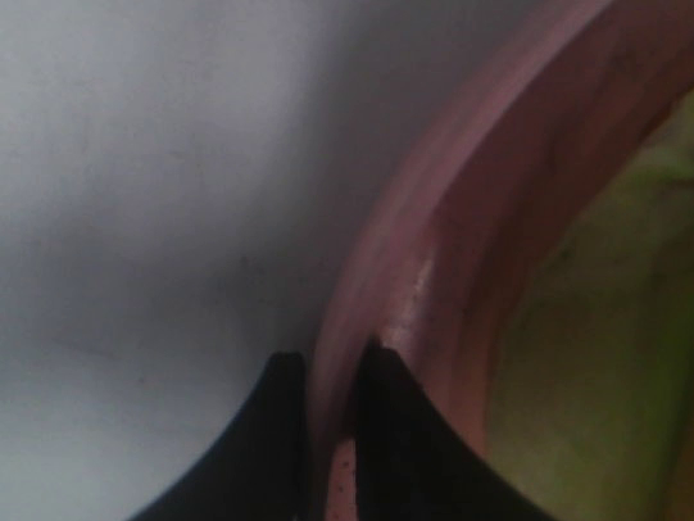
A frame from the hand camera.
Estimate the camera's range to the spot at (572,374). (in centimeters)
~12.6 centimetres
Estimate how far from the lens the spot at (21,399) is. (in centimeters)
~12.2 centimetres
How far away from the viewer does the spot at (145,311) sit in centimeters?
~12.0 centimetres
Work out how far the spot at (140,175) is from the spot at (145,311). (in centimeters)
~2.7 centimetres
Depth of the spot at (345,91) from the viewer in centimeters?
~11.2 centimetres
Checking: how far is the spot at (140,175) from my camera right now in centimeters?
~11.0 centimetres
